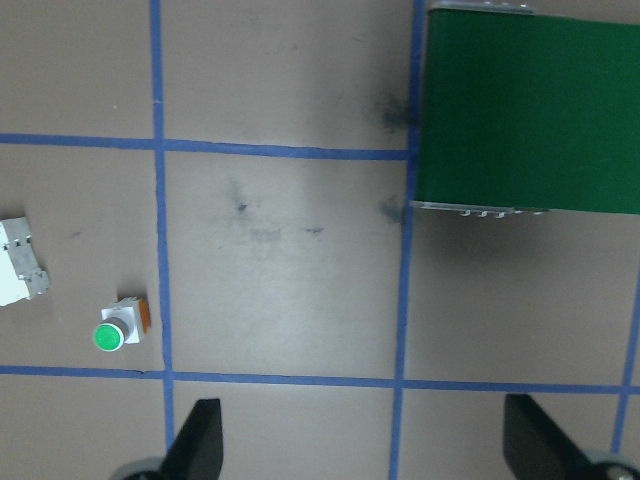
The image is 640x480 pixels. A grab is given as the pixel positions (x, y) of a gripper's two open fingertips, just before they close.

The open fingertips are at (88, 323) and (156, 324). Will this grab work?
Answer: Yes

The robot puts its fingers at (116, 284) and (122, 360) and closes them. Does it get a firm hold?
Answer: Yes

